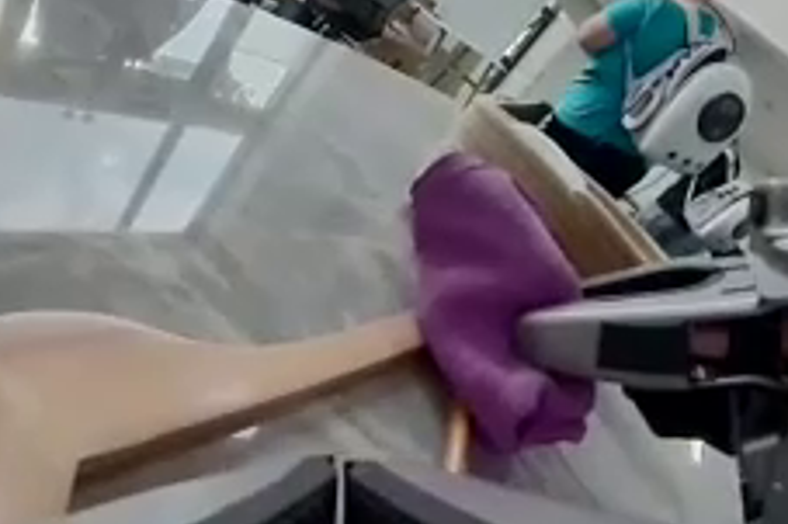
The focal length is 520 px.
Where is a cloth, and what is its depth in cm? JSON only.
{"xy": [480, 289], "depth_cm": 23.5}
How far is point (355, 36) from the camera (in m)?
3.635
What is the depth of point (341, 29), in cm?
359.1
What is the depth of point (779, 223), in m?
0.176
